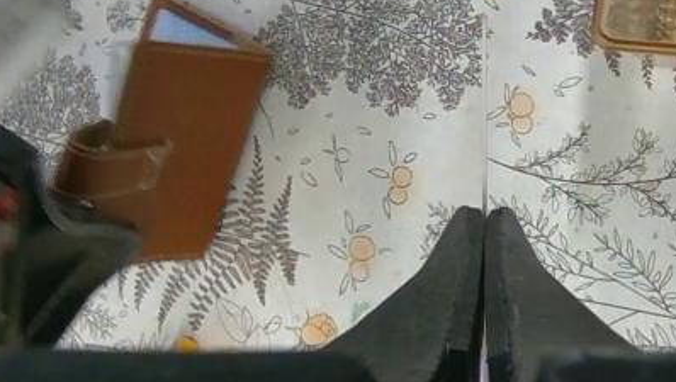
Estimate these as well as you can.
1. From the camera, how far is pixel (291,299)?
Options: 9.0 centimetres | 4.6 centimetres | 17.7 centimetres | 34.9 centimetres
34.9 centimetres
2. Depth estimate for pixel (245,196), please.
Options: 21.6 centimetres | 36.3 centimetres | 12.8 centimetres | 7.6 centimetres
36.3 centimetres
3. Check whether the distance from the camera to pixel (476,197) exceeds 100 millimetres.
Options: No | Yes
Yes
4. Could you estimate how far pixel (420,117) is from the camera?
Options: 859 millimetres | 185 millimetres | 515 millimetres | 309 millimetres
309 millimetres
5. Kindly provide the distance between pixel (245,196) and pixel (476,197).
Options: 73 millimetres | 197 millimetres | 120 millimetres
120 millimetres
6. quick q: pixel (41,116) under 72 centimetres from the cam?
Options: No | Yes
Yes
